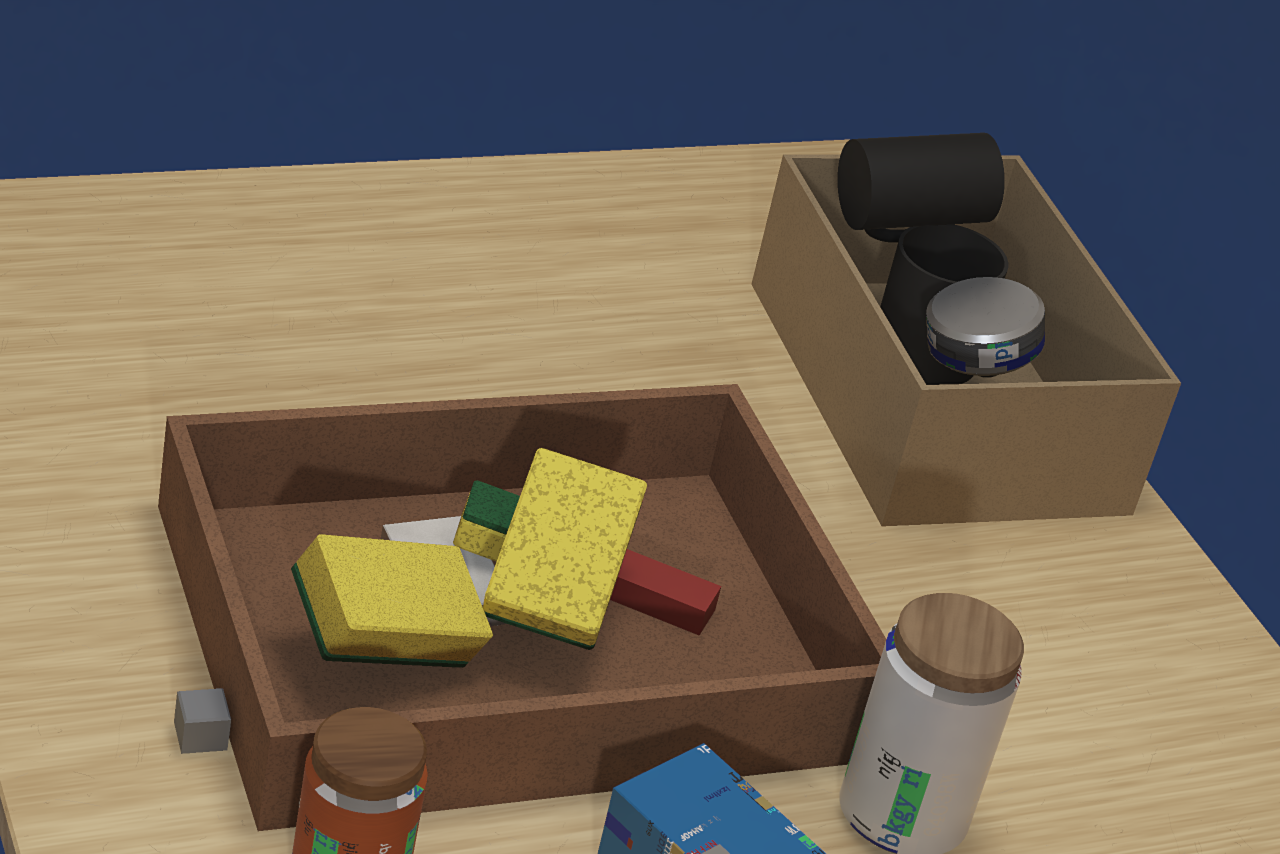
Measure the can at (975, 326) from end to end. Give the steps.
True size: about 8.3 cm
Edges: (927, 326), (1044, 326)
Size in pixels = 1044 - 927 = 117 px
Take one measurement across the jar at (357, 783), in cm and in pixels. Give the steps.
True size: about 6.7 cm
Edges: (303, 776), (424, 793)
Size in pixels = sqrt((424 - 303)^2 + (793 - 776)^2) = 122 px
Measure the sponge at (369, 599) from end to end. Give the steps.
True size: about 11.5 cm
Edges: (300, 596), (481, 605)
Size in pixels = sqrt((481 - 300)^2 + (605 - 596)^2) = 181 px
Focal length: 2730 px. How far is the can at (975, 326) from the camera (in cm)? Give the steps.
Distance from the camera = focal length * true size / size in pixels = 2730 * 8.3 / 117 = 193.7 cm
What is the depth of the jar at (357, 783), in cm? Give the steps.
Distance from the camera = focal length * true size / size in pixels = 2730 * 6.7 / 122 = 149.9 cm
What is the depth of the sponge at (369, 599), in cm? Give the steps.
Distance from the camera = focal length * true size / size in pixels = 2730 * 11.5 / 181 = 173.5 cm
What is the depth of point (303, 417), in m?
1.782
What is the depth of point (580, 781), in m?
1.647
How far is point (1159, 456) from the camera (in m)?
3.742
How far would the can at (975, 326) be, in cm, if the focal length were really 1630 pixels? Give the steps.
Distance from the camera = focal length * true size / size in pixels = 1630 * 8.3 / 117 = 115.6 cm
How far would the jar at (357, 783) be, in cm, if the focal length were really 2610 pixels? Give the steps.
Distance from the camera = focal length * true size / size in pixels = 2610 * 6.7 / 122 = 143.3 cm
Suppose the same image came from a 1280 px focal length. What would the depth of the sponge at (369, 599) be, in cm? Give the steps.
Distance from the camera = focal length * true size / size in pixels = 1280 * 11.5 / 181 = 81.3 cm
